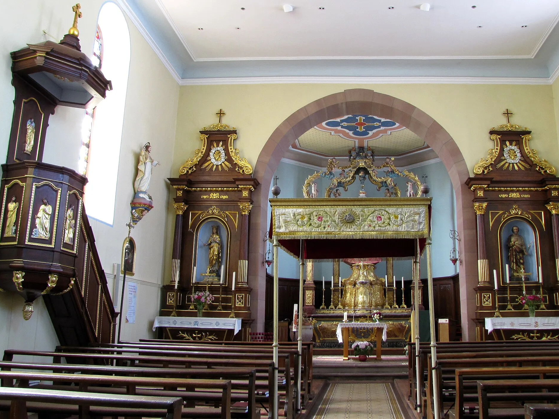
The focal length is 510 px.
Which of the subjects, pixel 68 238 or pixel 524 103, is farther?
pixel 524 103

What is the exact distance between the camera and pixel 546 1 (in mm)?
9070

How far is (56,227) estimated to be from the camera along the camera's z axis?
18.3 ft

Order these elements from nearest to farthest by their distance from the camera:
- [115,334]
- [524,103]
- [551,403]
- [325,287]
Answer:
[551,403], [115,334], [524,103], [325,287]

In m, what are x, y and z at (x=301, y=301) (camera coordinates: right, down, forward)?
(0.27, 1.15, 6.40)

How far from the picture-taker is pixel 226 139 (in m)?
11.3

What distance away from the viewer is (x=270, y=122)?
37.6 feet

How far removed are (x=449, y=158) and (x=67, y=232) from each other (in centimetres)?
831

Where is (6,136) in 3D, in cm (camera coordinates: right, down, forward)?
(-312, -84, 590)

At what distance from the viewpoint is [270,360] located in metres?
5.03

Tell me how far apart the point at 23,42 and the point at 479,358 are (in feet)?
20.7

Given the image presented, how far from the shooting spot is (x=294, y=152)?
16556mm

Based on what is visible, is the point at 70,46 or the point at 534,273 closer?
the point at 70,46

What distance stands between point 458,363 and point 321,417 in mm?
1948

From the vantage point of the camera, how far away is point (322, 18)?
9839 millimetres

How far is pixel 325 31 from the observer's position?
1022 cm

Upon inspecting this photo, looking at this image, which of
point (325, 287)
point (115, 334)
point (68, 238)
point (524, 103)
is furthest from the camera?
point (325, 287)

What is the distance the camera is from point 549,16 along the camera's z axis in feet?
31.2

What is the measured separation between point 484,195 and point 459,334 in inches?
162

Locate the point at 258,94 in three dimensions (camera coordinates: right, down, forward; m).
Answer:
(-0.48, -2.63, 11.66)

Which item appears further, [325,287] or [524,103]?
[325,287]

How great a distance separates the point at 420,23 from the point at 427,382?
23.9 feet

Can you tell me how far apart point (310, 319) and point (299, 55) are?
7.12m
